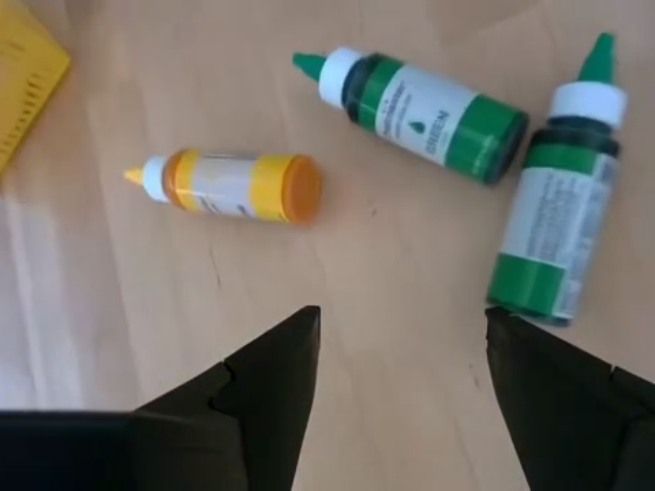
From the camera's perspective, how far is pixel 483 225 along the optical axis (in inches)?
8.04

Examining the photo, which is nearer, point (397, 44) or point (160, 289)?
point (397, 44)

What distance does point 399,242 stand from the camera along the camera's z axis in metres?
0.220

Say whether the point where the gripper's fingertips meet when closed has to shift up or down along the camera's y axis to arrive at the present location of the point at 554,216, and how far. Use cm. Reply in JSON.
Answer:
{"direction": "up", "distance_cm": 3.1}

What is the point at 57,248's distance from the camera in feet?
1.046

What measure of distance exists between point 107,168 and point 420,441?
0.849ft

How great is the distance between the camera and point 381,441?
0.218 meters

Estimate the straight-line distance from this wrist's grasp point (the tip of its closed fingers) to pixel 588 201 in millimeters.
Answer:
102

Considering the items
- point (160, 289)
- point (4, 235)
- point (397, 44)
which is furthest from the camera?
point (4, 235)

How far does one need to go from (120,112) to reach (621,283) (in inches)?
12.14

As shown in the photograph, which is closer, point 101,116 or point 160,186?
point 160,186

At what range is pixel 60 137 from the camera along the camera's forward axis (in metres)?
0.324

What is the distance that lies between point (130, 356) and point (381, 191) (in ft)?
0.624

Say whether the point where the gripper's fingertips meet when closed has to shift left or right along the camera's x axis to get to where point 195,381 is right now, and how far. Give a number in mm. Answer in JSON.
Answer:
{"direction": "left", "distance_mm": 38}

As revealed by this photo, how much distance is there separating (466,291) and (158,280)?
7.30 inches

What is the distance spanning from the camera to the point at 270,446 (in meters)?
0.070

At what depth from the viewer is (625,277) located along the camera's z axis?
17.9 centimetres

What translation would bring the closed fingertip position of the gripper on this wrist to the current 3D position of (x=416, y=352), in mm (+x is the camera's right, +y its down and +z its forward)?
(26, 32, 105)

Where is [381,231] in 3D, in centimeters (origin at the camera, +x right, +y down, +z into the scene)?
(2.8, -0.7, 22.4)

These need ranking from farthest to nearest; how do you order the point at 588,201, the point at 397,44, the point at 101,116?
the point at 101,116 > the point at 397,44 > the point at 588,201

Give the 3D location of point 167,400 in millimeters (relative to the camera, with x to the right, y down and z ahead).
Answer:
(-22, 22, 63)

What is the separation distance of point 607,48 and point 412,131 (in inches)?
3.32

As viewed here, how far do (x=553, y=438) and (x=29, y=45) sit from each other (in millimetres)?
353

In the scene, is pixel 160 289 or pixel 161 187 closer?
pixel 161 187

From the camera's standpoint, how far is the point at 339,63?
0.206 meters

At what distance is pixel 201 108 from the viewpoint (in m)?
0.276

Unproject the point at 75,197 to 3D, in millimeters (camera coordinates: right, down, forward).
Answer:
(-172, -33, 315)
